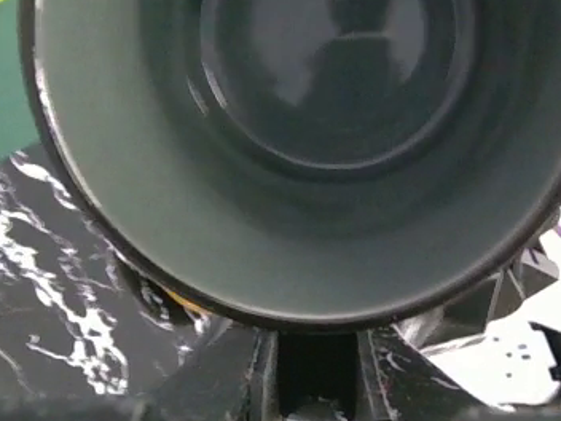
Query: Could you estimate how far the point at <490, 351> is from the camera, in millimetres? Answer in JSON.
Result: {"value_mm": 517}
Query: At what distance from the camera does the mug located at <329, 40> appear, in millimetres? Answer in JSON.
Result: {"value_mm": 140}
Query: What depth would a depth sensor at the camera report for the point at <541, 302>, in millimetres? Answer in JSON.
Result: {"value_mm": 404}
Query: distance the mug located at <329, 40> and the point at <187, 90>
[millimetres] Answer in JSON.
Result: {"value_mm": 34}
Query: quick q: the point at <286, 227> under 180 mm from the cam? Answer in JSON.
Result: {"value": true}
